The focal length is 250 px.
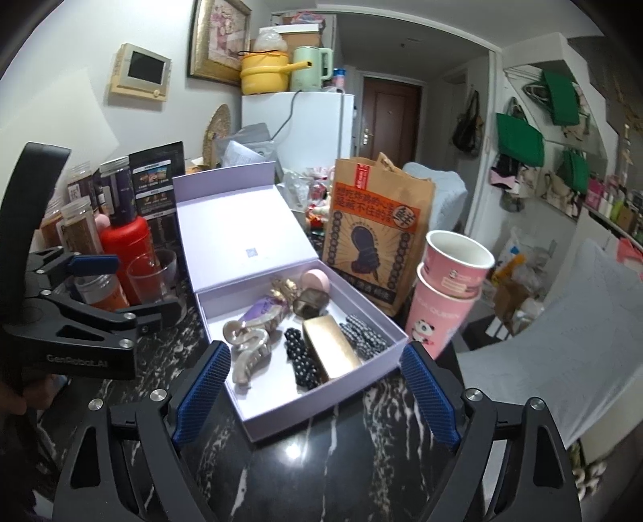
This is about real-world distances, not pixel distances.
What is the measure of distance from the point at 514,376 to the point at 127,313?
838 mm

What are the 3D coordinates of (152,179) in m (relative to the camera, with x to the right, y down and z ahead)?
(-0.329, -0.191, 0.390)

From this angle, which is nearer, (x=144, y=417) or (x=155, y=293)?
(x=144, y=417)

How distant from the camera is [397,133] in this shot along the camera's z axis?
125.71 inches

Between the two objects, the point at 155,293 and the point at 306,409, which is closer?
the point at 306,409

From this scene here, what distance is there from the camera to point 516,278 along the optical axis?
4.556 ft

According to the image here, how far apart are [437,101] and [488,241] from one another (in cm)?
205.1

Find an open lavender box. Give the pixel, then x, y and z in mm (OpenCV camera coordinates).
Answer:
[314, 410], at (-3, 152, 248)

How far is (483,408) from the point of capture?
2.46 inches

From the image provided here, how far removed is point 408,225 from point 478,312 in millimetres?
1569

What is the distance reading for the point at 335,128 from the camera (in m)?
0.937

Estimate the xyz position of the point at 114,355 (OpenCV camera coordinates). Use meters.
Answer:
(-0.091, 0.037, 0.079)

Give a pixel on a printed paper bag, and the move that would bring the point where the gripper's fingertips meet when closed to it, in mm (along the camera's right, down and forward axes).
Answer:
(374,241), offset (86, -86, 237)

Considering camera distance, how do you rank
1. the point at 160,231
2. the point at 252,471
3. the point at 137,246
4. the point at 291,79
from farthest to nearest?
1. the point at 291,79
2. the point at 160,231
3. the point at 137,246
4. the point at 252,471

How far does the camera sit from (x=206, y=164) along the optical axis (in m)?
0.650

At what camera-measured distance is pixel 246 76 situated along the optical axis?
31.34 inches

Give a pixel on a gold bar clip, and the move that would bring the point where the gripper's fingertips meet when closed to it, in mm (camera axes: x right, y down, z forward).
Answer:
(332, 351), offset (18, 57, 158)

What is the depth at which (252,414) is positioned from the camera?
0.247 metres

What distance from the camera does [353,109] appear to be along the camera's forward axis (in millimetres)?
879

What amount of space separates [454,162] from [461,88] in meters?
0.845
